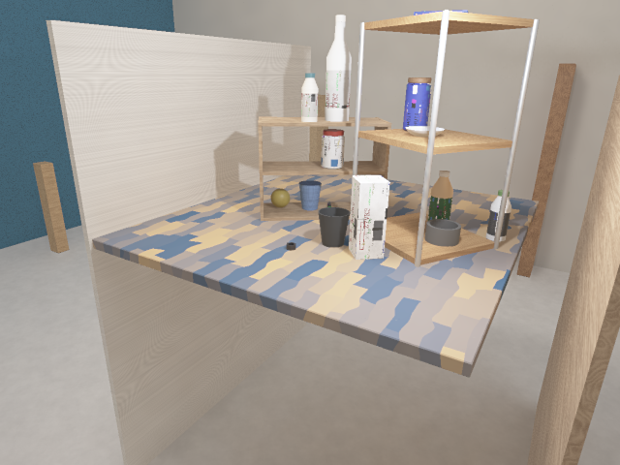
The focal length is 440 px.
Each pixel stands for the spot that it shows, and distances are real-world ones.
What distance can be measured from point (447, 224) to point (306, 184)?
0.505 m

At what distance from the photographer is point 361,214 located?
108.9 cm

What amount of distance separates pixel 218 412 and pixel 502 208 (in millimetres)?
1405

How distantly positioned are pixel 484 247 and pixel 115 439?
5.087 ft

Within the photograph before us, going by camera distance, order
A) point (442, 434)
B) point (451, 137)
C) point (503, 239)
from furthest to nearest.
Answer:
1. point (442, 434)
2. point (503, 239)
3. point (451, 137)

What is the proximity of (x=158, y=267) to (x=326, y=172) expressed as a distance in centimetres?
58.3

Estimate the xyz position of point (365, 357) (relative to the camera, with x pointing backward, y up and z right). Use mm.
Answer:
(-2228, -639, 284)

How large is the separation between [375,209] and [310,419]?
1.129 meters

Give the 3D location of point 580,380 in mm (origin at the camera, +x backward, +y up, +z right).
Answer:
(-692, -233, 428)

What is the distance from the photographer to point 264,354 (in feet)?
7.132

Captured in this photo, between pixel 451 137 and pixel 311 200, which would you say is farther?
pixel 311 200

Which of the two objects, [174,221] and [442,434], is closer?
[174,221]

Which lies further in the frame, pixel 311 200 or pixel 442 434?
pixel 442 434

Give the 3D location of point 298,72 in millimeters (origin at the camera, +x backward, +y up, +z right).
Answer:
(-1950, 717, -50)

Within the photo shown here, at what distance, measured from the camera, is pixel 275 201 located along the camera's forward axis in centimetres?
147.8

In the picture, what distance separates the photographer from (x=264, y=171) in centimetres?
135.5

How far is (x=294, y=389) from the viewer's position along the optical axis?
6.548ft

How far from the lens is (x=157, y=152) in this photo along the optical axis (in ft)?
4.495

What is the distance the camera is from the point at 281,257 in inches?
44.81

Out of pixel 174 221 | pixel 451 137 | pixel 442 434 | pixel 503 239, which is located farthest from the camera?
pixel 442 434

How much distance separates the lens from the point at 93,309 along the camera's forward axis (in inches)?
103.25

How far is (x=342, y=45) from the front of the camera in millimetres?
1295

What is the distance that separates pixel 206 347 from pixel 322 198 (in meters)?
0.764
